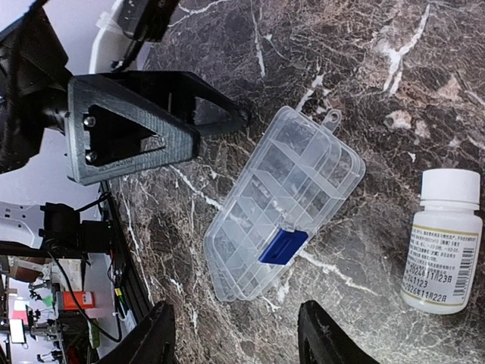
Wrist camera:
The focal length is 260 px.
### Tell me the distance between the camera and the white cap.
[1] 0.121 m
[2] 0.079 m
[2]

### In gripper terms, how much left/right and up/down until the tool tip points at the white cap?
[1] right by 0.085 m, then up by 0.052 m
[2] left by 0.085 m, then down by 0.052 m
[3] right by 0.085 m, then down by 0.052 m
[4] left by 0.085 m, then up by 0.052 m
[1]

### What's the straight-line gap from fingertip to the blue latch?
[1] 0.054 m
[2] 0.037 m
[1]

